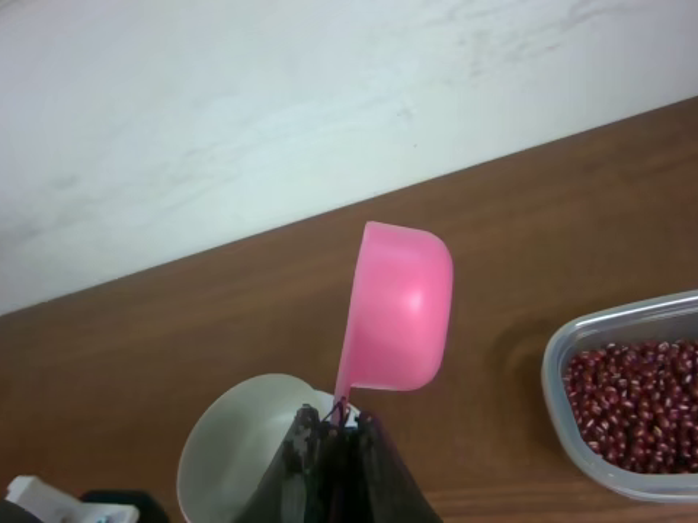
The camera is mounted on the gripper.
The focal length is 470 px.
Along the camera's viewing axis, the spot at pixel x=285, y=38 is 49.6 centimetres out.
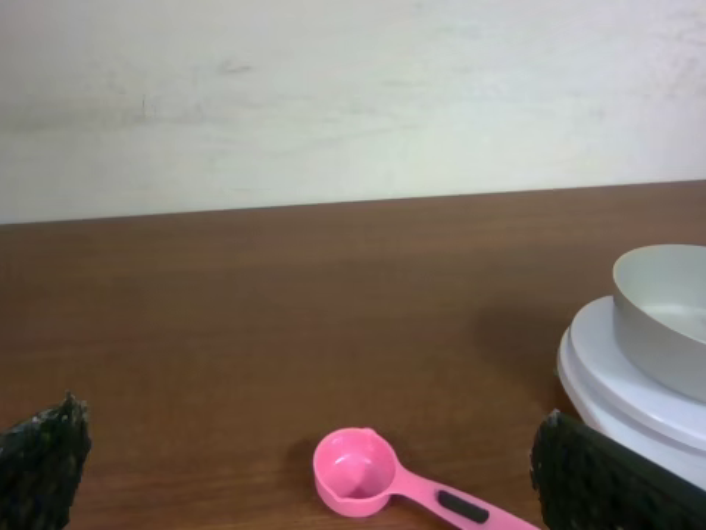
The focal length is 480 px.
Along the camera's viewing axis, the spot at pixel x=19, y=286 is 45.6 centimetres out.
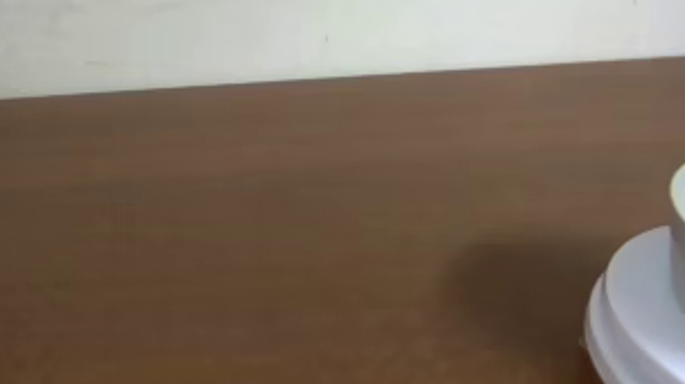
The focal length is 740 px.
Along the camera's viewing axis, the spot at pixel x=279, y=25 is 60.7 centimetres out.
